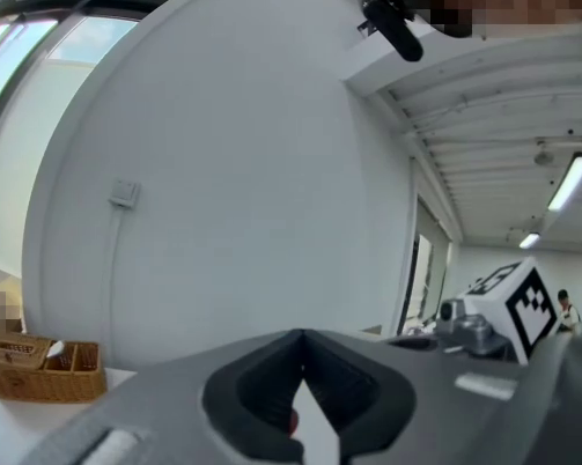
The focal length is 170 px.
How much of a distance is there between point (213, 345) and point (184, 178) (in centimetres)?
62.0

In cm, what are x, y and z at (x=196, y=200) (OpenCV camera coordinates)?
(-32.4, -11.3, 55.6)

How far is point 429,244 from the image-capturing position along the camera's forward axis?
101.68 inches

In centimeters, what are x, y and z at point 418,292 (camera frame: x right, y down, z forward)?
(219.1, 99.3, 249.4)

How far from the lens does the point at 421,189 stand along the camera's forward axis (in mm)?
1885

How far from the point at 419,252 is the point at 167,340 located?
3090mm

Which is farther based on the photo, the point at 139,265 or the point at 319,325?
the point at 319,325

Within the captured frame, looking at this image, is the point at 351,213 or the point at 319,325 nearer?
the point at 319,325

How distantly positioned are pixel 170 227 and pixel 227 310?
0.362 metres

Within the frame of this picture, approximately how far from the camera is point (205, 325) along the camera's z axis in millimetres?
553

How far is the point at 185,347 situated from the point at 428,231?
10.937 ft

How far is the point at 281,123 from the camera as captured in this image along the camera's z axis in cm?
73.4

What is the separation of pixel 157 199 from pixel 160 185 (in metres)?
0.047

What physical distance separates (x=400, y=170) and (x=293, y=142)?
3.882 ft

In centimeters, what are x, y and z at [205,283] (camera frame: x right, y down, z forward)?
(-30.5, 17.9, 56.6)

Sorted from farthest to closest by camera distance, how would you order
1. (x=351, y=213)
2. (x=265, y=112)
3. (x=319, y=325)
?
1. (x=351, y=213)
2. (x=319, y=325)
3. (x=265, y=112)

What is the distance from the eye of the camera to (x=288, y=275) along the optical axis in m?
0.748

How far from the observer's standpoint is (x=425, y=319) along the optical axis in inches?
109.97

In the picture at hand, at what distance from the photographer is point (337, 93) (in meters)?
0.946

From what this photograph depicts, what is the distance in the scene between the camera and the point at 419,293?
2.526 m

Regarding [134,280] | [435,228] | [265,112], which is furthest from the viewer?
[435,228]

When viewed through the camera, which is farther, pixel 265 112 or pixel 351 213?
pixel 351 213

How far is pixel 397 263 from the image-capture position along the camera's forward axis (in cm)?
135.3
